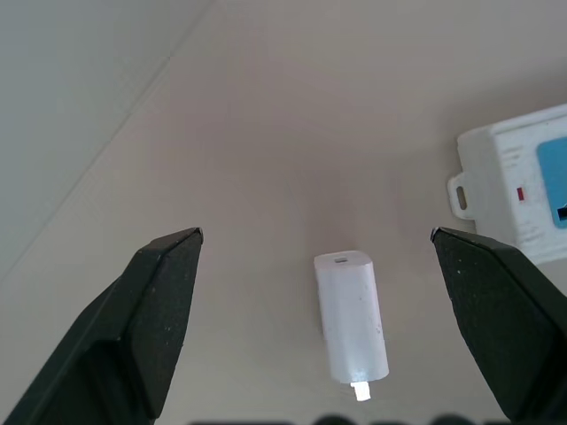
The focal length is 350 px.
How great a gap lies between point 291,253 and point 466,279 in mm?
92

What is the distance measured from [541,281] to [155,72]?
18.4cm

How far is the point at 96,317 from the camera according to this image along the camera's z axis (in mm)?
61

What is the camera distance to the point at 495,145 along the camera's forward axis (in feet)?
0.455

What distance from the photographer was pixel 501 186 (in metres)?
0.140

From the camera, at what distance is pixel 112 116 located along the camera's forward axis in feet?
0.605

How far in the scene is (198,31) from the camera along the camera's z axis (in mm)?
175

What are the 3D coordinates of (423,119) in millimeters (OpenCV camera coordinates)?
(66, -45, 165)

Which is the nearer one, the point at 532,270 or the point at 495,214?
the point at 532,270

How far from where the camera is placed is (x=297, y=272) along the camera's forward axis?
16.6 cm

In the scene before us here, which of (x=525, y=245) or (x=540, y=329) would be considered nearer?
(x=540, y=329)

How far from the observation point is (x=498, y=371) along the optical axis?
0.239 ft

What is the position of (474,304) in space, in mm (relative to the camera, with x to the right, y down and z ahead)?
(45, 21, 82)

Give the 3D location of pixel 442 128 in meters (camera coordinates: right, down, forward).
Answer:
(0.075, -0.041, 0.165)

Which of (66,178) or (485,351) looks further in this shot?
(66,178)

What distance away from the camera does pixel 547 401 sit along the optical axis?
0.062 m

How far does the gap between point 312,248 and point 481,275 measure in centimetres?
9.5

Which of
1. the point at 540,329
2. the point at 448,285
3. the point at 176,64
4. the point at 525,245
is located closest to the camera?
the point at 540,329

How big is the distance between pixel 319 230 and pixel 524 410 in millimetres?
110

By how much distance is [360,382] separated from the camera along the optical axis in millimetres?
139

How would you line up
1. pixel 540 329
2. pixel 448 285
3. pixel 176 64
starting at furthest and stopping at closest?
1. pixel 176 64
2. pixel 448 285
3. pixel 540 329

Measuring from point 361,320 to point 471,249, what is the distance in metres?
0.069
